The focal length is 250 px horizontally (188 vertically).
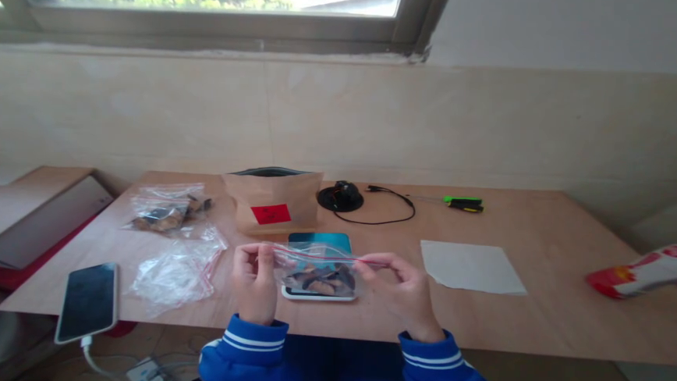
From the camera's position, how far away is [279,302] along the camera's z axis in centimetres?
40.4

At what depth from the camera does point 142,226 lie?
500 millimetres

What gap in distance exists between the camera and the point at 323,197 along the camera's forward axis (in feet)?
2.172

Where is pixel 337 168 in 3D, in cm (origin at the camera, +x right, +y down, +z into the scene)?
(-0.6, -7.8, 71.0)

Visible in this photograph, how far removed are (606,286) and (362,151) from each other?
57.6 cm

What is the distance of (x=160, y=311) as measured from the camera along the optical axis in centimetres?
34.7

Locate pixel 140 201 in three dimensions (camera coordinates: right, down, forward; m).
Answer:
(-0.473, 0.032, 0.539)

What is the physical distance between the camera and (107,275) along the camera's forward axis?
384 millimetres

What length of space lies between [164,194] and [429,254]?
630mm

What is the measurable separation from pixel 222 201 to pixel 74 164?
52.4 cm

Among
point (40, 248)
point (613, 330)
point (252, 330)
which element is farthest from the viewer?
point (40, 248)

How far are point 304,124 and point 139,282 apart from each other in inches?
21.65

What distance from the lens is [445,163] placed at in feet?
2.259

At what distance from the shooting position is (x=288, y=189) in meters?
0.419

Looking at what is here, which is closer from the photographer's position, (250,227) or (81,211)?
(250,227)

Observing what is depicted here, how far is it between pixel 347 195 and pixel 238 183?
1.046 feet

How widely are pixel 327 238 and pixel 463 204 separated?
0.396 metres

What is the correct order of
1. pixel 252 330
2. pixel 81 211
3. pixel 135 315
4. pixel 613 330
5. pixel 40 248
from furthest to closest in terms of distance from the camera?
1. pixel 81 211
2. pixel 40 248
3. pixel 613 330
4. pixel 135 315
5. pixel 252 330

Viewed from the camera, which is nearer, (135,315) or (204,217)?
(135,315)

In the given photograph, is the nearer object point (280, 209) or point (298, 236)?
point (280, 209)

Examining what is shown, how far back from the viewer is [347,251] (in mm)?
484

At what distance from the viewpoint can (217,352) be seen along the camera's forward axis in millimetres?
222

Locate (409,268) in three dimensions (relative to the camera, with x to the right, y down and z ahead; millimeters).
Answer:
(81, 121, 289)
